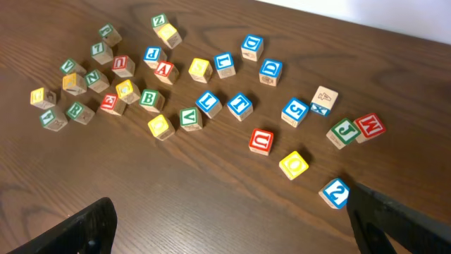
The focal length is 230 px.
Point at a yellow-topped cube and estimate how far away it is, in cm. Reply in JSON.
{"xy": [201, 70], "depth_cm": 40.0}
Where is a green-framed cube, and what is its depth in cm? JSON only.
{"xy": [190, 113], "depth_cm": 37.8}
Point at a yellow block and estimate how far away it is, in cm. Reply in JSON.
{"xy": [293, 165], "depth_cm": 32.2}
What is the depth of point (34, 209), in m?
0.417
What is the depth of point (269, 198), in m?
0.343
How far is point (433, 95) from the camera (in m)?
0.342
